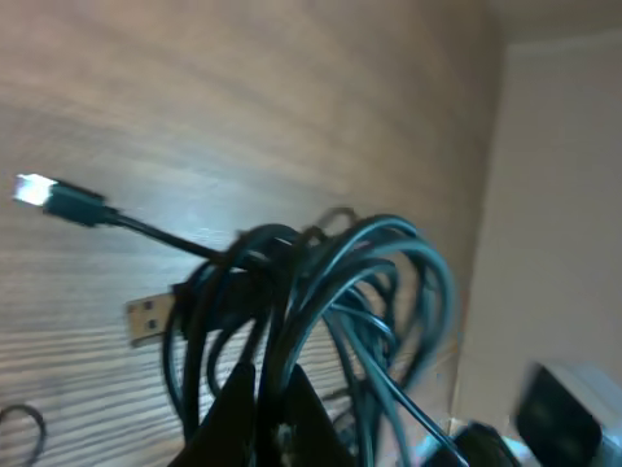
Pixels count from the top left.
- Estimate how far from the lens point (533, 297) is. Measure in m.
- about 0.848 m
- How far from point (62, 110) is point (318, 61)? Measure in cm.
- about 25.1 cm
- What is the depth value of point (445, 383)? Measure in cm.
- about 84.9 cm
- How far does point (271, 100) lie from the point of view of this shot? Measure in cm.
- about 35.8 cm
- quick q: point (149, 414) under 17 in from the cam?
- yes
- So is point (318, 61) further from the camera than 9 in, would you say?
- yes
